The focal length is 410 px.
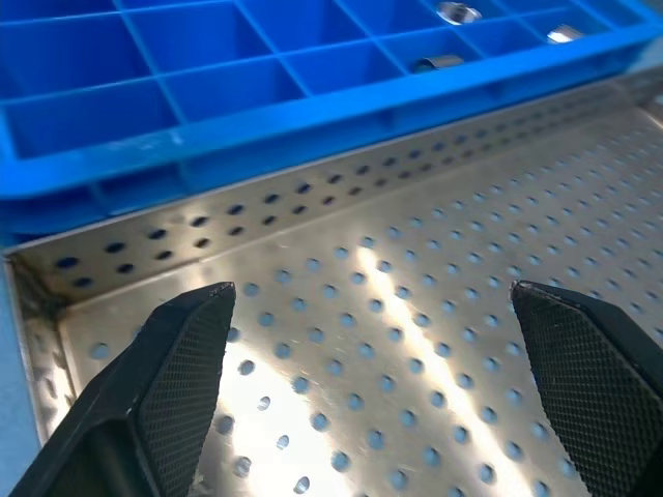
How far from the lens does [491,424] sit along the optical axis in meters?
0.17

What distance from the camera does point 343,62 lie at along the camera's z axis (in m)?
0.22

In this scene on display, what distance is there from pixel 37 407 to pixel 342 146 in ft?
0.46

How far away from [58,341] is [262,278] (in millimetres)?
82

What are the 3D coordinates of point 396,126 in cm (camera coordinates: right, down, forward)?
(3.3, -5.6, 18.8)

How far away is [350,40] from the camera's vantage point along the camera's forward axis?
234mm

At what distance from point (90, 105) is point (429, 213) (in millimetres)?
168

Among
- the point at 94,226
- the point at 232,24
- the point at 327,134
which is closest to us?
the point at 94,226

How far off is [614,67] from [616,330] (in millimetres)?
273

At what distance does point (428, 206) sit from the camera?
0.738ft

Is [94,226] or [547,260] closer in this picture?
[94,226]

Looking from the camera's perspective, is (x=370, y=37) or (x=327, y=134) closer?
(x=327, y=134)

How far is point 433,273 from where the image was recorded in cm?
20.2

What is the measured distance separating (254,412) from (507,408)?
0.11 meters

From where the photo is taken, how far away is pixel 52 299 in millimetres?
154

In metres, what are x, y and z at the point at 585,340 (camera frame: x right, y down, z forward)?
(0.048, 0.017, 0.073)

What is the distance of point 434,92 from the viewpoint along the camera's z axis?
181 mm

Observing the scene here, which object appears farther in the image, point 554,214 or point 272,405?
point 554,214

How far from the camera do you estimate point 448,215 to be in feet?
0.73

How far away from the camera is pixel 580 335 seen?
2.93 inches

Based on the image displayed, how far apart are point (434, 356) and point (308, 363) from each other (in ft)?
0.19

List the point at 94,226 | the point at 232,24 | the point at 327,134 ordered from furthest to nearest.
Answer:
the point at 232,24 → the point at 327,134 → the point at 94,226

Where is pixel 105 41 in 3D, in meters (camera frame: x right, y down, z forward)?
(-0.105, -0.098, 0.193)
